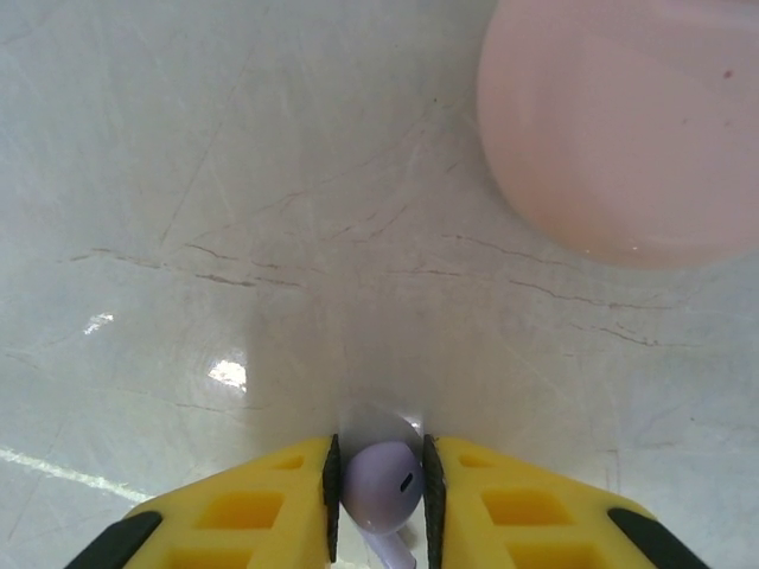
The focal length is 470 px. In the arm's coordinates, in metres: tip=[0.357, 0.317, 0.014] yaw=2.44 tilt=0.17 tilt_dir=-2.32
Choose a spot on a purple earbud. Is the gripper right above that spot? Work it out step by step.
Purple earbud: at (382, 479)
Spot straight below the gripper: (381, 461)
Error right in the picture ~ 0.000 m
Error up in the picture ~ 0.003 m
Picture right, in the arm's axes = (cos(yaw), sin(yaw)) = (cos(2.44), sin(2.44)) = (-0.764, 0.645)
Picture up, in the arm's axes = (-sin(yaw), cos(yaw)) = (-0.645, -0.764)
Move = error right * picture right + error up * picture up = 0.000 * (-0.764, 0.645) + 0.003 * (-0.645, -0.764) = (-0.002, -0.002) m
Target = tip + move = (0.357, 0.317) + (-0.002, -0.002) = (0.355, 0.315) m
Distance to move = sqrt((-0.002)**2 + (-0.002)**2) = 0.003 m
Lined up (within 0.02 m)? 0.003 < 0.02, so yes
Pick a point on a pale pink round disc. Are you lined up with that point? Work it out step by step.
Pale pink round disc: at (627, 119)
Spot straight below the gripper: (381, 461)
Error right in the picture ~ 0.030 m
Error up in the picture ~ 0.063 m
Picture right, in the arm's axes = (cos(yaw), sin(yaw)) = (cos(2.44), sin(2.44)) = (-0.764, 0.645)
Picture up, in the arm's axes = (-sin(yaw), cos(yaw)) = (-0.645, -0.764)
Move = error right * picture right + error up * picture up = 0.030 * (-0.764, 0.645) + 0.063 * (-0.645, -0.764) = (-0.064, -0.029) m
Target = tip + move = (0.357, 0.317) + (-0.064, -0.029) = (0.293, 0.288) m
Distance to move = sqrt((-0.064)**2 + (-0.029)**2) = 0.070 m
Lined up (within 0.02 m)? 0.070 >= 0.02, so no
